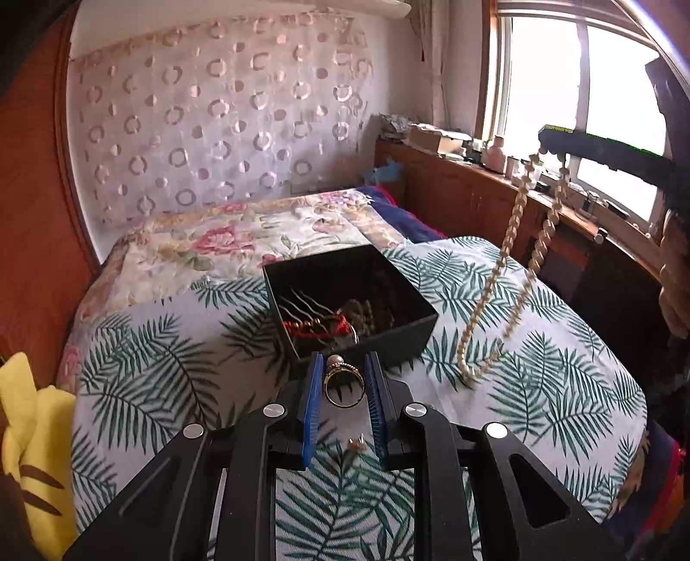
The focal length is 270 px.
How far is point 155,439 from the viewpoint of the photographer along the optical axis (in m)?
0.160

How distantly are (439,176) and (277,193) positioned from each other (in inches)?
48.55

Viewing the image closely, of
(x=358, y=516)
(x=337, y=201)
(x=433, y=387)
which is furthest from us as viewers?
(x=337, y=201)

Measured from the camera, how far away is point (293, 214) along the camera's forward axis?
1.201m

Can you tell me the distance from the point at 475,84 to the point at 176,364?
2272 mm

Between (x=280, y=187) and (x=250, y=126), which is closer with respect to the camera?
(x=250, y=126)

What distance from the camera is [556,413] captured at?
189 mm

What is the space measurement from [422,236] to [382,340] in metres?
0.945

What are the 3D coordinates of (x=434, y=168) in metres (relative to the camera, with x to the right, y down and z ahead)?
(0.596, -0.828, 1.554)

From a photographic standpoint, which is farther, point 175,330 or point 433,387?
point 175,330

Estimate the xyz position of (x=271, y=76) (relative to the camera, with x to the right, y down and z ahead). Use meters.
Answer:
(-0.520, -1.530, 1.350)

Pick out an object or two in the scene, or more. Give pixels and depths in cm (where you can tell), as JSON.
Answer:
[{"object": "small earring", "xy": [357, 445], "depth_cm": 17.6}, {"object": "red bracelet", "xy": [317, 329]}, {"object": "palm-leaf cloth", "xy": [164, 380], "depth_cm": 20.8}, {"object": "yellow plush toy", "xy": [35, 440]}, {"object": "black jewelry box", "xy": [414, 329], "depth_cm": 21.3}, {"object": "wooden counter", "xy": [475, 194], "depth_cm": 133.9}]

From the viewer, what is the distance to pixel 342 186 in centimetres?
211.8

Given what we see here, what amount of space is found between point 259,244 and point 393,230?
557mm

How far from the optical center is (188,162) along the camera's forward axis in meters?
1.483

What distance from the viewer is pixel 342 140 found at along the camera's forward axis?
1867mm

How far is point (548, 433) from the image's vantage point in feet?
0.572

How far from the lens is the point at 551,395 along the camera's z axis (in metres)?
0.207
